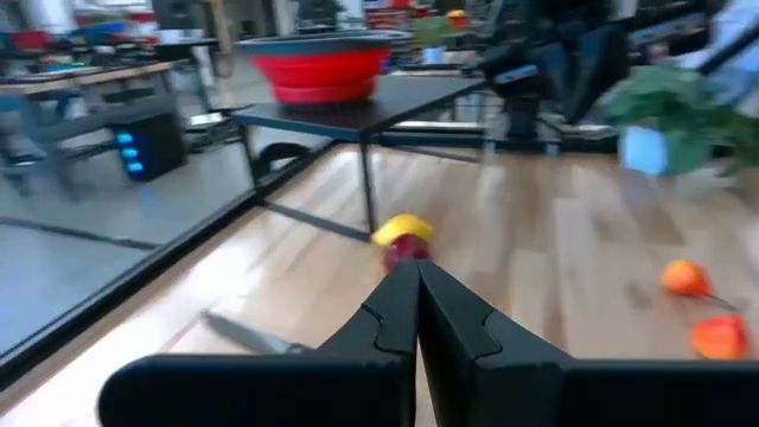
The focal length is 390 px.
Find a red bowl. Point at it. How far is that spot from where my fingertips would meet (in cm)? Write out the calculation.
Where the fingertips would meet: pixel (417, 283), depth: about 11.0 cm
Red bowl: pixel (320, 67), depth: about 43.4 cm
Forward = object depth - fingertip depth = 43.4 - 11.0 = 32.4 cm
Right of the fingertips: about -7.9 cm
Down from the fingertips: about -18.9 cm
Straight-line distance = sqrt(forward^2 + right^2 + down^2) = sqrt(32.4^2 + (-7.9)^2 + (-18.9)^2) = 38.3 cm
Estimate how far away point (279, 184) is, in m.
0.63
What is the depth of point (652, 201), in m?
0.51
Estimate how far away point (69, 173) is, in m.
3.40
